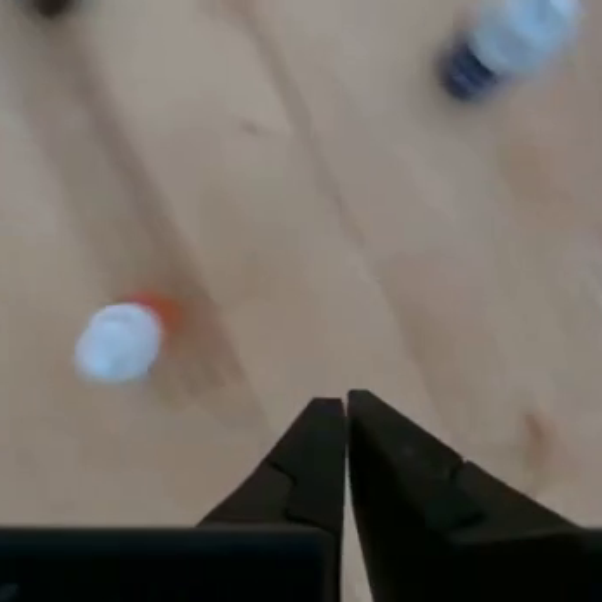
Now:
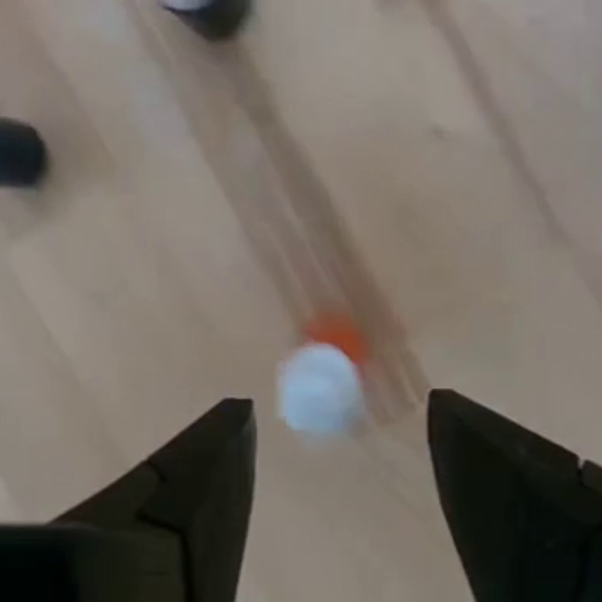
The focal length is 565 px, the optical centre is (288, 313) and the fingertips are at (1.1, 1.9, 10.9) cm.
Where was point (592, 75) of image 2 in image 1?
[378, 92]
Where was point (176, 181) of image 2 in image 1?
out of view
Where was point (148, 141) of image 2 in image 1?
out of view
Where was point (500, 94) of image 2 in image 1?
[305, 101]
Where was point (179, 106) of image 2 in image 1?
[6, 74]
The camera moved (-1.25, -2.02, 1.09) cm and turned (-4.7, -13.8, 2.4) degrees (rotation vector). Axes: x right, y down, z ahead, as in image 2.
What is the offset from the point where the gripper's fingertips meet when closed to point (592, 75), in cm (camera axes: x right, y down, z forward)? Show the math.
In image 1: (378, 92)
Lens distortion: small
With the camera's turn undone = (378, 92) rotated by (4.7, 13.8, -2.4) degrees = (521, 11)
Shift in x = 521 - 592 = -71 px
Pixels from centre = 521 - 288 = 233 px
Depth = (focal length · move right - pixels from centre · move ahead) / shift = (565 · (-1.25) - 233 · 1.09) / (-71) = (-706.25 - 253.97) / (-71) = -960.22 / (-71) = 13.5 cm
Right of the camera ≈ 7.4 cm
Down from the camera ≈ -5.8 cm
Offset = (right, down, depth) - fingertips = (7.4, -5.8, 13.5) - (1.1, 1.9, 10.9) = (6.3, -7.7, 2.6) cm
Is that point where the fingertips would close? no
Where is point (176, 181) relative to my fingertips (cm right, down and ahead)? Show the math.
In image 1: out of view, so can't triangulate
Depth by eye ≈ 15.3 cm
Right of the camera = (x - centre x) · depth / focal length = (176 - 288) · 15.3 / 565 = -3.0 cm
Down from the camera = (y - centre y) · depth / focal length = (181 - 313) · 15.3 / 565 = -3.6 cm
Offset = (right, down, depth) - fingertips = (-3.0, -3.6, 15.3) - (1.1, 1.9, 10.9) = (-4.1, -5.5, 4.4) cm
Is that point where the fingertips would close? no
